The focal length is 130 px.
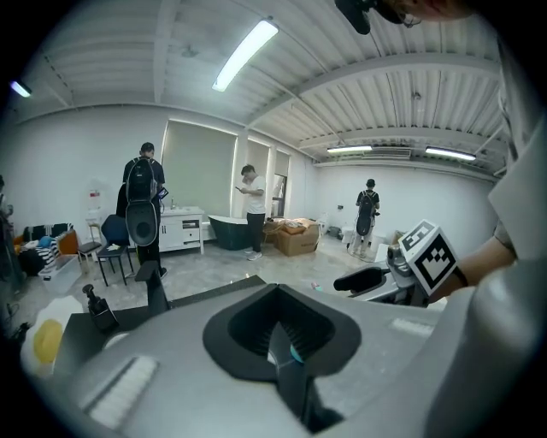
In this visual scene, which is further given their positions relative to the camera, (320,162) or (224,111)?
(320,162)

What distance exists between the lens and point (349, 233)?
334.6 centimetres

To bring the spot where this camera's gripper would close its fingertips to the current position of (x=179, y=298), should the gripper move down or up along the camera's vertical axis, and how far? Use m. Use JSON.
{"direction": "down", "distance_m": 0.244}

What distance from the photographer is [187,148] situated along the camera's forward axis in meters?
2.073

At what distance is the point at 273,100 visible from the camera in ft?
5.820

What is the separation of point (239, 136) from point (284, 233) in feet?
7.970

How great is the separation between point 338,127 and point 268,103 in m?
1.633

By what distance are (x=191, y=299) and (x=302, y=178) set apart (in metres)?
4.384

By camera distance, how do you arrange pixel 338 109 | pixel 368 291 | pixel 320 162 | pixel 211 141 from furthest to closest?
pixel 320 162 → pixel 211 141 → pixel 338 109 → pixel 368 291

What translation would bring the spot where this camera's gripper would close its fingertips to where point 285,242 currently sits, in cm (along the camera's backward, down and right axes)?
(-234.1, 37.9, 17.8)

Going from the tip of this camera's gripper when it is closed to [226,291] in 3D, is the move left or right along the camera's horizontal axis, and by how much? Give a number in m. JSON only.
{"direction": "left", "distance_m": 0.213}

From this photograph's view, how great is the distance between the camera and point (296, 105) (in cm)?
186.9

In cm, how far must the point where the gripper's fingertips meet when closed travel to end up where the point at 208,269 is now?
198.5

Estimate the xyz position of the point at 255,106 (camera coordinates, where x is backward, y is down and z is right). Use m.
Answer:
(-1.978, -2.176, -0.387)

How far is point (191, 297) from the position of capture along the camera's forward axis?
402 millimetres

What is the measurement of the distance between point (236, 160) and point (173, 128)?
58.89 inches

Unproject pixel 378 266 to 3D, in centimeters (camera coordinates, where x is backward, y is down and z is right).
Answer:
(-19.0, 8.4, 18.6)

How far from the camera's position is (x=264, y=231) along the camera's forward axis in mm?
2512

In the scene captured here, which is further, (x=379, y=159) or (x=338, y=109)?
(x=379, y=159)

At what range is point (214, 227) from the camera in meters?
2.239

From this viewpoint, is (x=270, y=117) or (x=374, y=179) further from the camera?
(x=374, y=179)

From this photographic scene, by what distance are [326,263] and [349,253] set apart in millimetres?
903

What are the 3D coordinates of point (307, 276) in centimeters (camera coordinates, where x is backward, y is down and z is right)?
(-180.5, 84.7, 47.6)

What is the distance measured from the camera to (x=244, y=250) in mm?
2502

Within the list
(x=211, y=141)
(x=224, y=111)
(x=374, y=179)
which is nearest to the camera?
(x=224, y=111)

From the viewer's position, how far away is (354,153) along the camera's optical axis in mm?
3368

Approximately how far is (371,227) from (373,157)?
200.0cm
